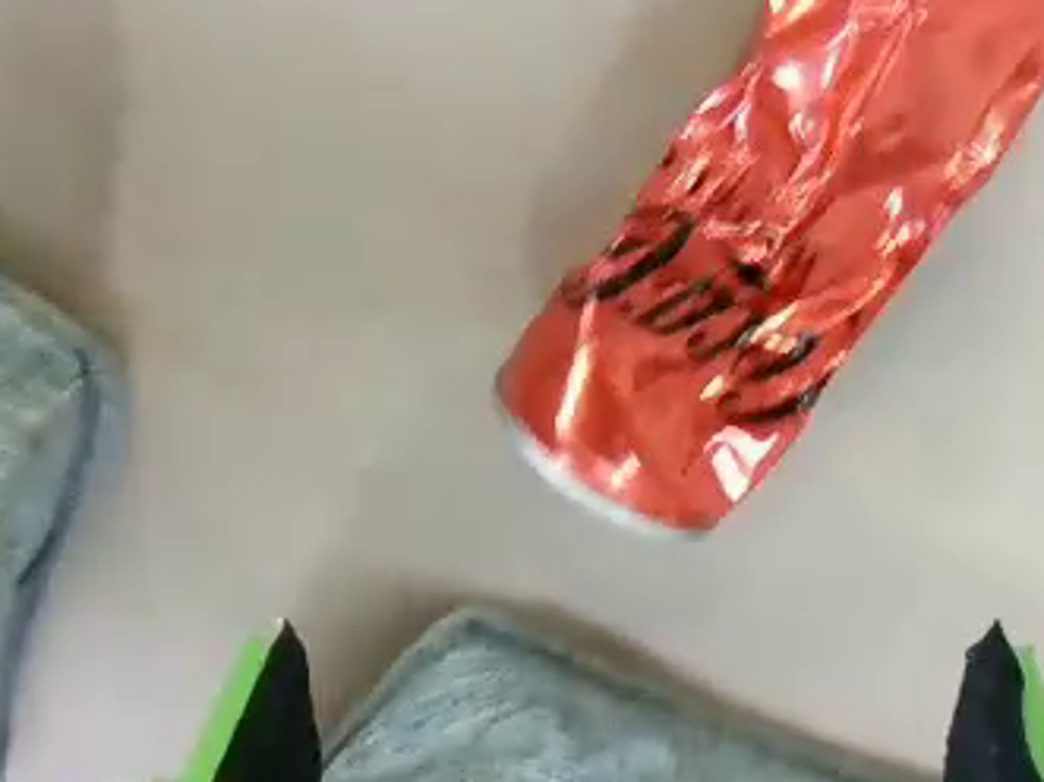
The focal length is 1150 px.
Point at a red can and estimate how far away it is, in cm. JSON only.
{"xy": [928, 1], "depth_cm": 16.8}
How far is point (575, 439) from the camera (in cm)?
19.4
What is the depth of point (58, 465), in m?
0.223
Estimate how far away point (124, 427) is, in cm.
24.6
